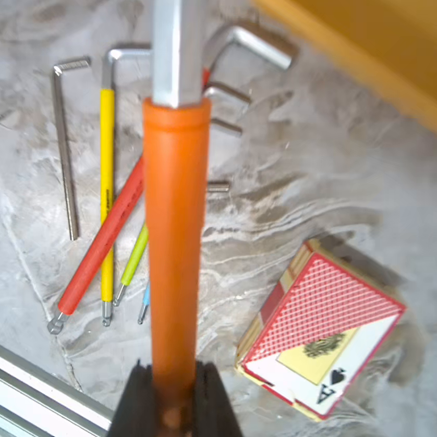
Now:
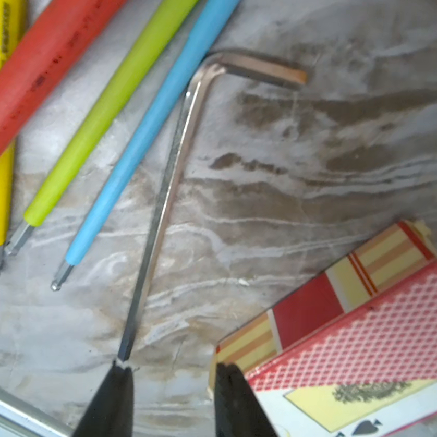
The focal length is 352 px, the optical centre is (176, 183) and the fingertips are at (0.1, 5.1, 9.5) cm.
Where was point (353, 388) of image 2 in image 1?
[313, 345]
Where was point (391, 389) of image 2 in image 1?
[336, 341]
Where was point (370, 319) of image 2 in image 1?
[298, 294]
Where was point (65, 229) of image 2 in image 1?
[141, 286]
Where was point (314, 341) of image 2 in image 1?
[276, 315]
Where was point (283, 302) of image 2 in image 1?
[264, 305]
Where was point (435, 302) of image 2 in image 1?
[326, 275]
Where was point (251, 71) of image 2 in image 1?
[208, 189]
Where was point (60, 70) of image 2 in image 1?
[130, 208]
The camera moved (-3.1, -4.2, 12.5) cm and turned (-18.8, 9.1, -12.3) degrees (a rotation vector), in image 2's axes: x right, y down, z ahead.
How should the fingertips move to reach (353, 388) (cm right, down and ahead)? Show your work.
In image 1: (313, 345)
Lens distortion: small
With the camera's turn undone = (313, 345) rotated by (18.8, -9.1, 12.3) degrees = (222, 232)
Disparity in y = 232 − 388 = -156 px
Pixels from centre = 232 − 183 = 49 px
Depth = (focal length × move down − pixels from centre × move ahead) / disparity = (352 × (-4.2) − 49 × 12.5) / (-156) = (-1478.4 − 612.5) / (-156) = -2090.9 / (-156) = 13.4 cm
Right of the camera ≈ 6.8 cm
Down from the camera ≈ 7.3 cm
From the fingertips = (right, down, depth) − fingertips = (6.8, 7.3, 13.4) − (0.1, 5.1, 9.5) = (6.7, 2.2, 3.9) cm
Is that point where the fingertips would close? no
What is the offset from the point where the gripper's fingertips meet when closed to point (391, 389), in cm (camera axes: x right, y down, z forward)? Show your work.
In image 1: (336, 341)
Lens distortion: small
With the camera's turn undone = (336, 341) rotated by (18.8, -9.1, 12.3) degrees = (241, 233)
Disparity in y = 233 − 389 = -156 px
Pixels from centre = 233 − 183 = 50 px
Depth = (focal length × move down − pixels from centre × move ahead) / disparity = (352 × (-4.2) − 50 × 12.5) / (-156) = (-1478.4 − 625) / (-156) = -2103.4 / (-156) = 13.5 cm
Right of the camera ≈ 8.3 cm
Down from the camera ≈ 7.4 cm
From the fingertips = (right, down, depth) − fingertips = (8.3, 7.4, 13.5) − (0.1, 5.1, 9.5) = (8.2, 2.3, 4.0) cm
Is that point where the fingertips would close? no
